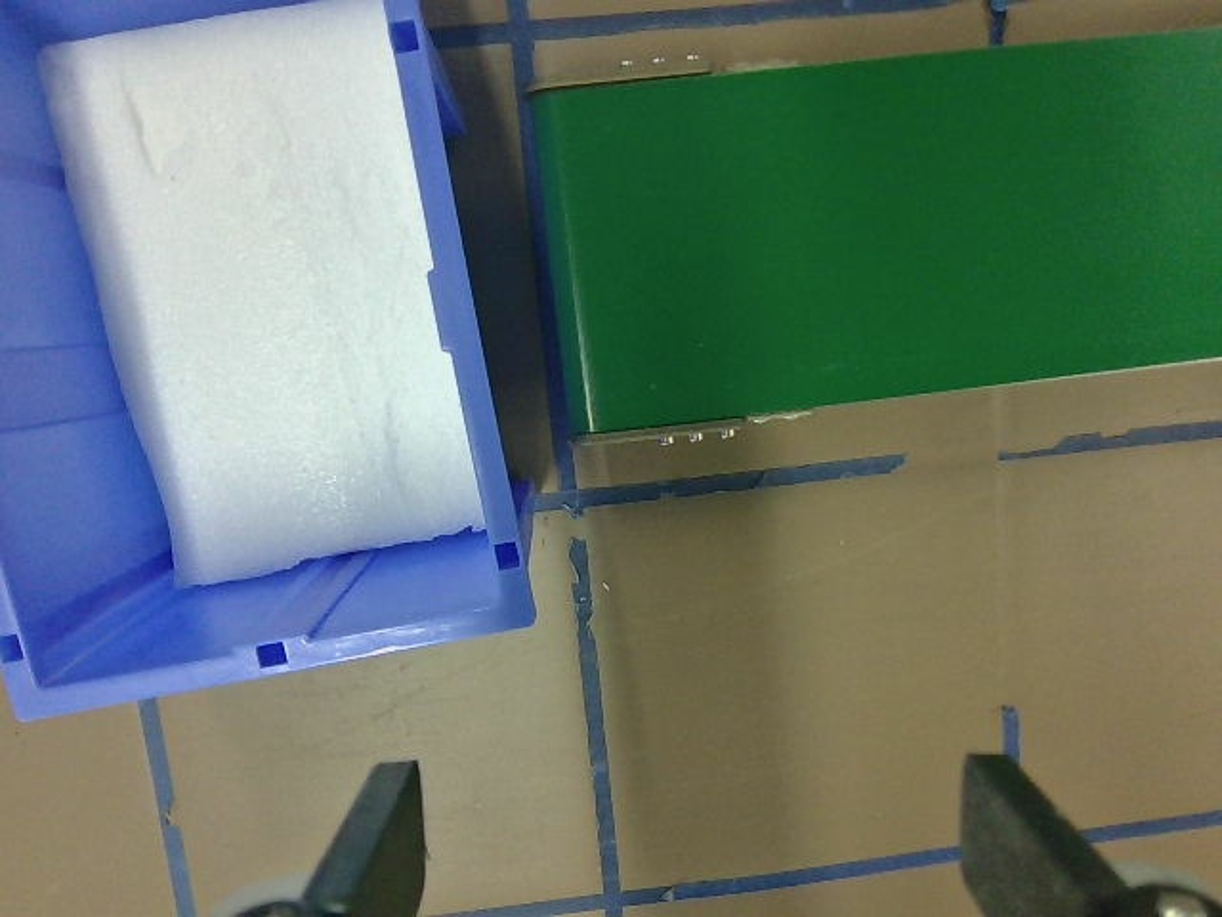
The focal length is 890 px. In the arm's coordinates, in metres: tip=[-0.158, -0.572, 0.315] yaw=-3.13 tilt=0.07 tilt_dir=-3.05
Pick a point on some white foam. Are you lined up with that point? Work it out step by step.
White foam: pixel (235, 148)
Spot straight below the gripper: (601, 505)
Gap right in the picture ~ -0.168 m
Gap up in the picture ~ 0.181 m
Picture right, in the arm's axes = (cos(yaw), sin(yaw)) = (cos(-3.13), sin(-3.13)) = (-1.000, -0.012)
Picture up, in the arm's axes = (-sin(yaw), cos(yaw)) = (0.012, -1.000)
Move = gap right * picture right + gap up * picture up = -0.168 * (-1.000, -0.012) + 0.181 * (0.012, -1.000) = (0.170, -0.179) m
Goal = tip + move = (-0.158, -0.572) + (0.170, -0.179) = (0.012, -0.751) m
Distance to move = sqrt(0.170**2 + (-0.179)**2) = 0.247 m
Lined up (within 0.02 m)? 0.247 >= 0.02, so no
